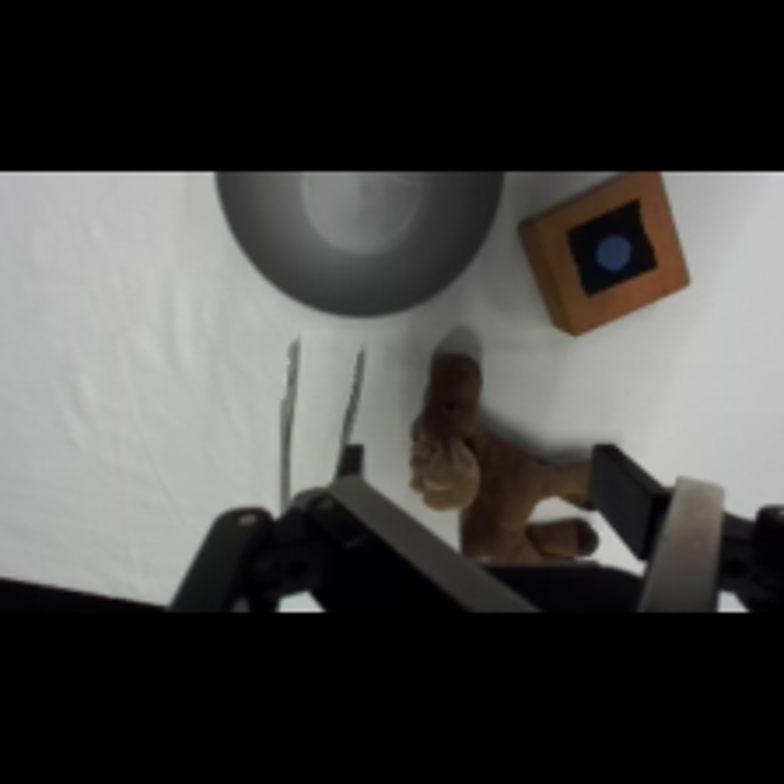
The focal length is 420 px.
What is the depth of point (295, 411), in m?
0.360
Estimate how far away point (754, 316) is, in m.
0.335
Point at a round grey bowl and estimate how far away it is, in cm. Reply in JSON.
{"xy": [344, 243], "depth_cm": 31.6}
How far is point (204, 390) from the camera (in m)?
0.354
